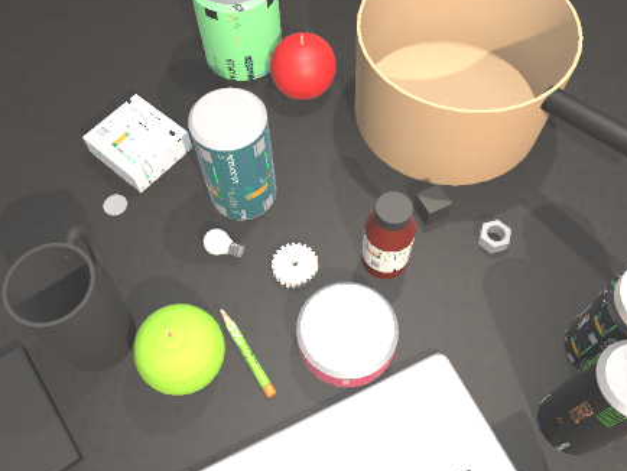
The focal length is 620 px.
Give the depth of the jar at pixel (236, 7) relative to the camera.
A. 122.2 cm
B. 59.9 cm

B.

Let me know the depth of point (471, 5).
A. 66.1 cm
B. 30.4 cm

A.

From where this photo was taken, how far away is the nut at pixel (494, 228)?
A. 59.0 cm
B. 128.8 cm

A.

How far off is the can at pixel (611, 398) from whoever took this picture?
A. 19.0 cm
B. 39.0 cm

B.

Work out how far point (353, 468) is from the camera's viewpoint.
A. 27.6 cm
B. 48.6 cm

B.

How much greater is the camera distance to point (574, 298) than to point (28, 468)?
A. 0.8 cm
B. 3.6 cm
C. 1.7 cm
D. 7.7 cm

D.

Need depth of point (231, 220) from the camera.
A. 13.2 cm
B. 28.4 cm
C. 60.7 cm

C.

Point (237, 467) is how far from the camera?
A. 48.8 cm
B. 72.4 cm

A.

